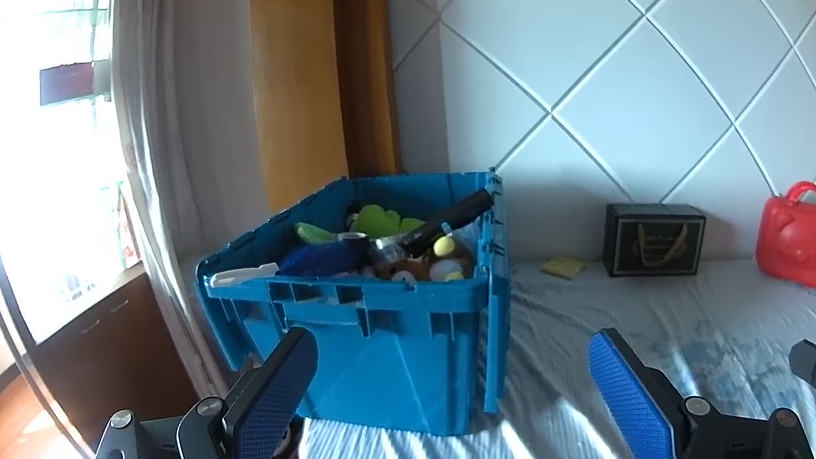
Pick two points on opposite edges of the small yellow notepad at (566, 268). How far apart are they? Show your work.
Physical size ≈ 10.4 cm
Opposite edges: (545, 261), (579, 272)
Apparent size = √((579 − 545)² + (272 − 261)²) = 36 px
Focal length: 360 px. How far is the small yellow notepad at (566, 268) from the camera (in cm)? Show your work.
Distance = focal length × physical size / apparent size = 360 × 10.4 / 36 = 104.0 cm
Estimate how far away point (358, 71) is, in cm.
87.4
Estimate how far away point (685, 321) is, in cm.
68.2
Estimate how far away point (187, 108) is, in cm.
114.4
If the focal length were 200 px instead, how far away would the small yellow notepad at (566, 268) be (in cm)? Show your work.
Distance = focal length × physical size / apparent size = 200 × 10.4 / 36 = 57.8 cm
